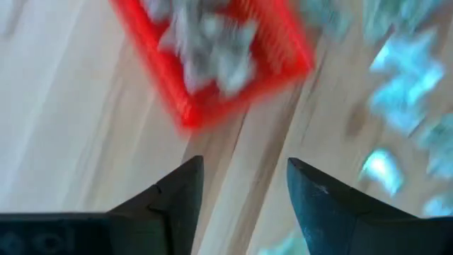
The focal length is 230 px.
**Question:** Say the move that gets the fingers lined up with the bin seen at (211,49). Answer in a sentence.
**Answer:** You'd go 24 mm left and 53 mm up.

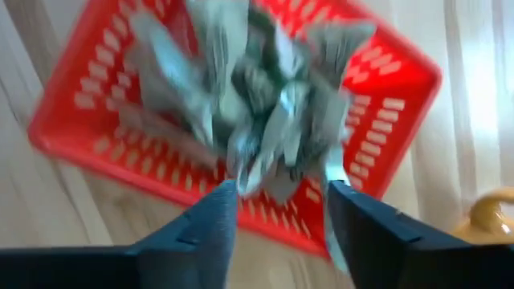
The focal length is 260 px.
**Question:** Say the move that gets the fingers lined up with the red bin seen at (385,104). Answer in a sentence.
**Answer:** You'd go 62 mm right and 25 mm up.

